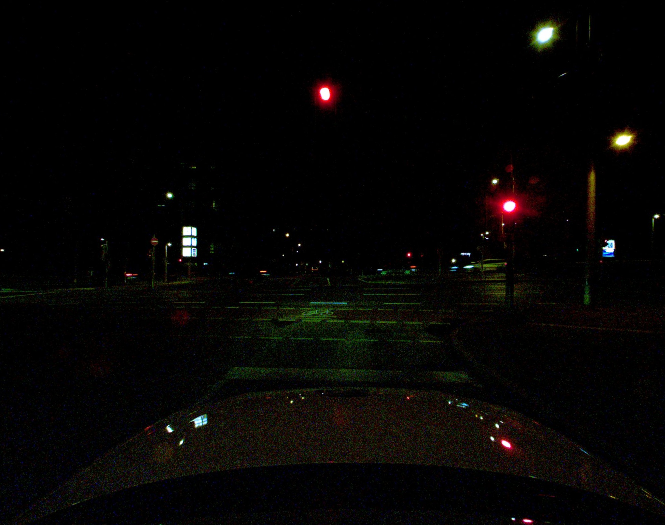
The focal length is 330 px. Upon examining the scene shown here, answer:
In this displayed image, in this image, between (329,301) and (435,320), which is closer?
(435,320)

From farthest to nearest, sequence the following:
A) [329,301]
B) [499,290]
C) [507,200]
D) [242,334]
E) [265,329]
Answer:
[499,290] > [329,301] > [507,200] > [265,329] > [242,334]

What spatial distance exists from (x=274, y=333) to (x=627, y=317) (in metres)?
8.73

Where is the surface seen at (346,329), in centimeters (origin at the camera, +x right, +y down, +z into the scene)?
(32, 159, 789)

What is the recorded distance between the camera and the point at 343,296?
15931 millimetres

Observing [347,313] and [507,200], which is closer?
[507,200]

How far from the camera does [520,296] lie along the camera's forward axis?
49.1 ft

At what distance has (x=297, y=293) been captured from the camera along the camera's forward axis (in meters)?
17.8

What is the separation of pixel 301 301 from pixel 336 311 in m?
3.29

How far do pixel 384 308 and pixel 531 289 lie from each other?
34.3 feet

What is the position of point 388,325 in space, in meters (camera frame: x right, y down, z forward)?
(1.43, 1.60, 8.47)

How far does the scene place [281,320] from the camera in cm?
920

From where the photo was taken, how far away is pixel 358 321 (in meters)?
9.13

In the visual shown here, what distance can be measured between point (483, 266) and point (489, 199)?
59.0 feet

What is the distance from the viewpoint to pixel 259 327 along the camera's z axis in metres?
8.26

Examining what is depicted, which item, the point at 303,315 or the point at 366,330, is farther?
the point at 303,315

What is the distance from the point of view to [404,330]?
7.86 m

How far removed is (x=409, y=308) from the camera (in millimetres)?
11544

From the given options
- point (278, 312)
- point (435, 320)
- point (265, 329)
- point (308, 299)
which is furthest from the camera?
point (308, 299)

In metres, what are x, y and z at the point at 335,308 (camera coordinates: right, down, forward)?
(0.09, 1.61, 11.85)

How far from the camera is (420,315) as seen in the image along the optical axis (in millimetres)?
10137

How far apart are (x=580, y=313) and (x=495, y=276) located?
2049 centimetres

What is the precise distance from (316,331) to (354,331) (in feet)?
3.11
